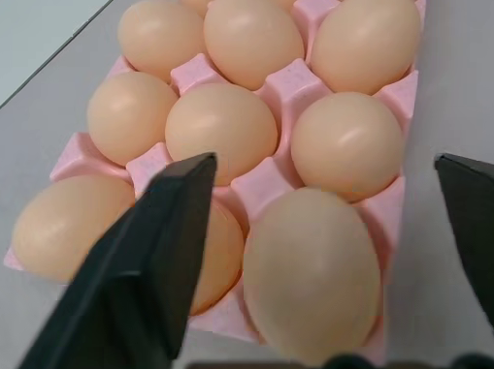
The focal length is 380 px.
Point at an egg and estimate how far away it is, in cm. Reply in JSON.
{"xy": [312, 271], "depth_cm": 9.1}
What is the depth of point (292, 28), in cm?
16.2
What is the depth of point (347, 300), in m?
0.091
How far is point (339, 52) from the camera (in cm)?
14.1
